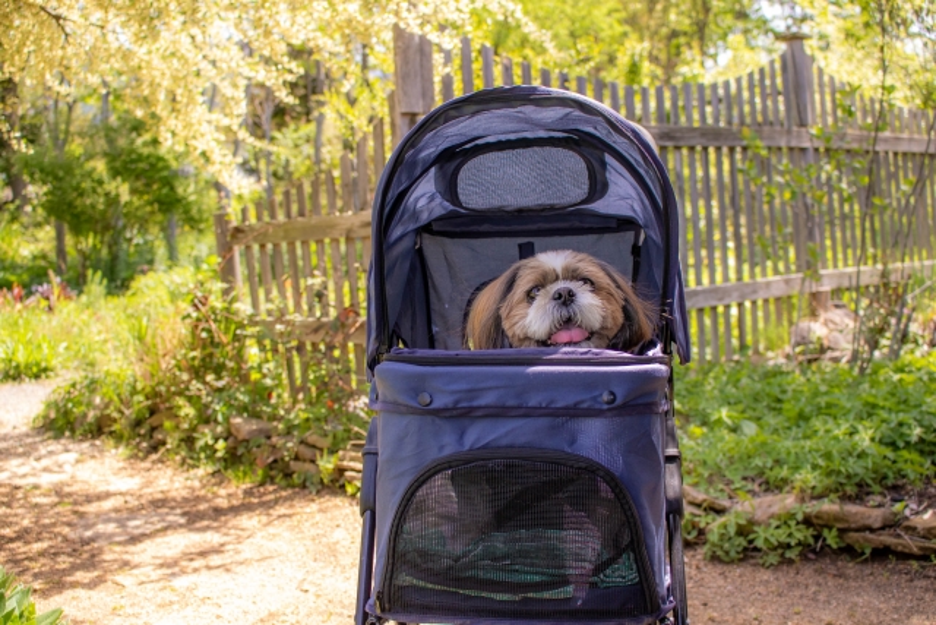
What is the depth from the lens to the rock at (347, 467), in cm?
491.4
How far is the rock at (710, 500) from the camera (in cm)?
384.0
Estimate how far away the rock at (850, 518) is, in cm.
347.7
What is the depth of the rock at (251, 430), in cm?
551.6
